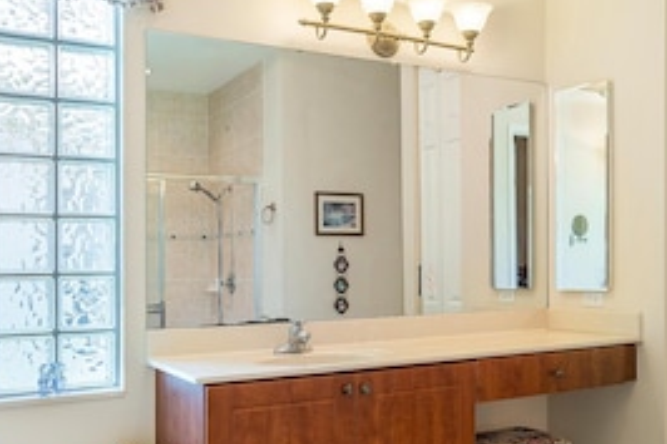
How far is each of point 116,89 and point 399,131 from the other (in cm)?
107

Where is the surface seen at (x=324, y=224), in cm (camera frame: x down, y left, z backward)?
(2, 3, -282)

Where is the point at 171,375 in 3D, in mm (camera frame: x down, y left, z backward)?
(476, 492, -2300)

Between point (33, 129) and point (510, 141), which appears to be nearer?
point (33, 129)

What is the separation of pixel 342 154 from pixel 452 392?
39.4 inches

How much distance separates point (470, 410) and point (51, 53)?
1.80 m

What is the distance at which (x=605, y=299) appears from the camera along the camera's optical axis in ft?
10.0

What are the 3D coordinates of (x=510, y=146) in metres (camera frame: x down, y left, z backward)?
(-0.32, -0.78, -3.28)

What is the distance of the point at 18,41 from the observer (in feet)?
8.19

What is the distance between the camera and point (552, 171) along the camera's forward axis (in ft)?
10.9

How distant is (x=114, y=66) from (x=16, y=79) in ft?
1.01

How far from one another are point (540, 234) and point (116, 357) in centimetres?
187

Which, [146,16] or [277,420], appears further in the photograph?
[146,16]

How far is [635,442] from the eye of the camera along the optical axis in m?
2.88

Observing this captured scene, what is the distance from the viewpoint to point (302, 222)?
2.77 meters

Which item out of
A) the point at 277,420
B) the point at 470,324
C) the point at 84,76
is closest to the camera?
the point at 277,420

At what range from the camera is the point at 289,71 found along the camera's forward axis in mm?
2816

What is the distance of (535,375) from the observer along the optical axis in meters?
2.62

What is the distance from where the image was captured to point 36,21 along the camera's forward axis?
253 cm

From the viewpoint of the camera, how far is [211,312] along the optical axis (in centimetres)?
261

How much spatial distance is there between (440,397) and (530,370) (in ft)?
1.34

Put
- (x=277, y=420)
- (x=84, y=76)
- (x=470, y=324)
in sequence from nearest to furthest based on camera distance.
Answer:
1. (x=277, y=420)
2. (x=84, y=76)
3. (x=470, y=324)
